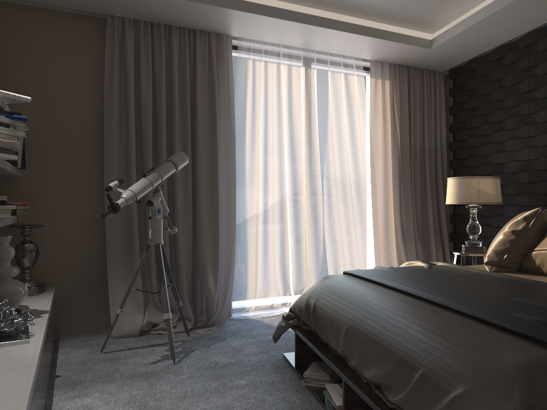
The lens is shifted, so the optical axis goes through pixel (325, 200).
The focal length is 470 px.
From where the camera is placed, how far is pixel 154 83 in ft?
12.6

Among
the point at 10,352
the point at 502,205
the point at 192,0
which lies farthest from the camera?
the point at 502,205

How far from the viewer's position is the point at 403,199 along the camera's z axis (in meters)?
4.99

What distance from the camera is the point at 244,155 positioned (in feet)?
13.9

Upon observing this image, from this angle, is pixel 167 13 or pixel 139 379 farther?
pixel 167 13

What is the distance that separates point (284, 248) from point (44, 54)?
2471mm

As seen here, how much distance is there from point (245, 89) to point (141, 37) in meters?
0.94

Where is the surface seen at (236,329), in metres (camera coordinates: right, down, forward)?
(-0.71, 1.04, 3.79)

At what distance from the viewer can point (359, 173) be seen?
4799 mm

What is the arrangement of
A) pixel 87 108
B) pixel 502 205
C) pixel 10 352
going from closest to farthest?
pixel 10 352 → pixel 87 108 → pixel 502 205

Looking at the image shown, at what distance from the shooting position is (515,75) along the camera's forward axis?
4204mm

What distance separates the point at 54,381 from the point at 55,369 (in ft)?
0.71

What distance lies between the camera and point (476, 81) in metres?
4.74

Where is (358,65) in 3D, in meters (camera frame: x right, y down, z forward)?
(0.34, -1.38, 4.82)

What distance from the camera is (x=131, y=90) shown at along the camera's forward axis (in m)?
3.71

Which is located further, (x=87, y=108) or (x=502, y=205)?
(x=502, y=205)

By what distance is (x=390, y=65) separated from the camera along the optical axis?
499cm

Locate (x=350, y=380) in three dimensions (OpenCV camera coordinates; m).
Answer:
(0.11, 0.77, 2.00)

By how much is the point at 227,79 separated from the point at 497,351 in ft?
11.1

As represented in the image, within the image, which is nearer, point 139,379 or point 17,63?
point 139,379

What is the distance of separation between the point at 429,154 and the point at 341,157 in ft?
3.64

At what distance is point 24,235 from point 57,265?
420 millimetres

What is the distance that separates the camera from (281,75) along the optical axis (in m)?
4.36
